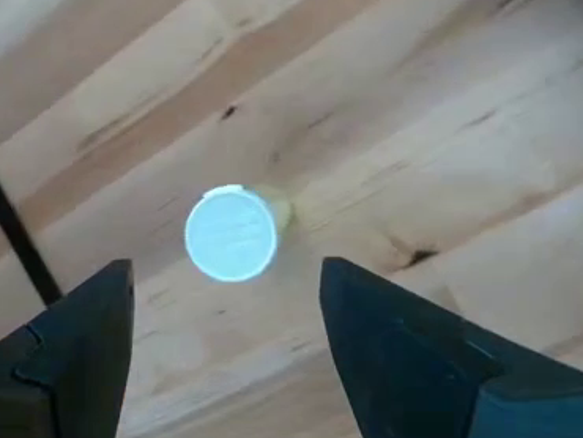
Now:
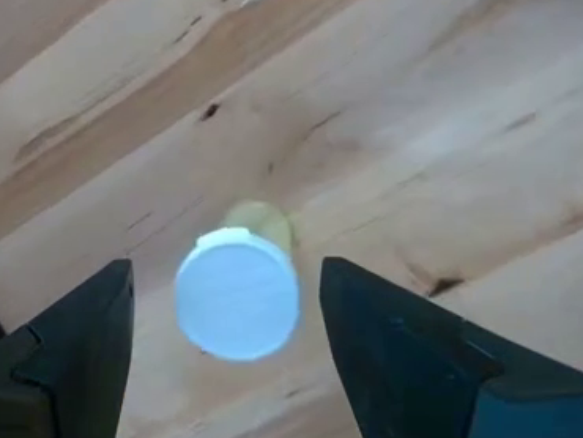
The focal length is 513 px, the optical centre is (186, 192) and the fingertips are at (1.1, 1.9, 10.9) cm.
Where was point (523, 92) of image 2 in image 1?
[483, 93]
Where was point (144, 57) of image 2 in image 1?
[177, 70]
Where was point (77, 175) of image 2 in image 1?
[123, 165]
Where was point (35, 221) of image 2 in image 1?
[88, 201]
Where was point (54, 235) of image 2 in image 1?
[102, 213]
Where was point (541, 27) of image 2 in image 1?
[494, 42]
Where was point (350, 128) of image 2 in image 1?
[341, 125]
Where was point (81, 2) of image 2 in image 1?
[129, 30]
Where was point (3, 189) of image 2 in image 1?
[65, 176]
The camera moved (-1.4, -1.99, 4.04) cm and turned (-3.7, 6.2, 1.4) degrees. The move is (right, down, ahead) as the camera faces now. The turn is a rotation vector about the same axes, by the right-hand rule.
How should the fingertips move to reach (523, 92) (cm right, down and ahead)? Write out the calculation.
In image 1: (483, 93)
Lens distortion: small
With the camera's turn undone = (483, 93) rotated by (3.7, -6.2, -1.4) degrees = (414, 58)
Shift in x = 414 - 523 = -109 px
Pixels from centre = 414 - 186 = 228 px
Depth = (focal length · move right - pixels from centre · move ahead) / shift = (513 · (-1.4) - 228 · 4.04) / (-109) = (-718.2 - 921.12) / (-109) = -1639.32 / (-109) = 15.0 cm
Right of the camera ≈ 10.0 cm
Down from the camera ≈ -3.0 cm
Offset = (right, down, depth) - fingertips = (10.0, -3.0, 15.0) - (1.1, 1.9, 10.9) = (8.9, -4.9, 4.1) cm
Is that point where the fingertips would close? no
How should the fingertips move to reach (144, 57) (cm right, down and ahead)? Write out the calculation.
In image 1: (177, 70)
Lens distortion: small
With the camera's turn undone = (177, 70) rotated by (3.7, -6.2, -1.4) degrees = (117, 34)
Shift in x = 117 - 144 = -27 px
Pixels from centre = 117 - 186 = -69 px
Depth = (focal length · move right - pixels from centre · move ahead) / shift = (513 · (-1.4) - (-69) · 4.04) / (-27) = (-718.2 - (-278.76)) / (-27) = -439.44 / (-27) = 16.3 cm
Right of the camera = (x - centre x) · depth / focal length = (144 - 186) · 16.3 / 513 = -1.3 cm
Down from the camera = (y - centre y) · depth / focal length = (57 - 192) · 16.3 / 513 = -4.3 cm
Offset = (right, down, depth) - fingertips = (-1.3, -4.3, 16.3) - (1.1, 1.9, 10.9) = (-2.4, -6.2, 5.4) cm
Is that point where the fingertips would close? no
